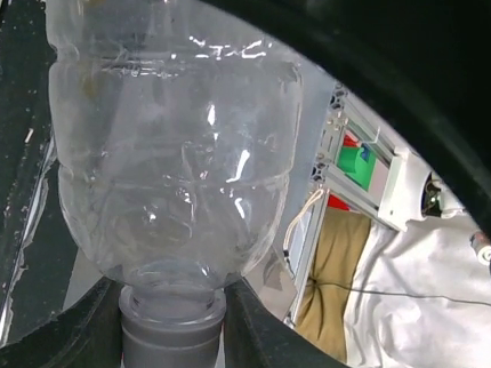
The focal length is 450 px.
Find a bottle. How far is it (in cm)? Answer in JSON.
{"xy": [176, 100], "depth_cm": 9.4}
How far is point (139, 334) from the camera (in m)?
0.120
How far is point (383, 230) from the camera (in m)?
1.012
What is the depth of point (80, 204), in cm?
10.5
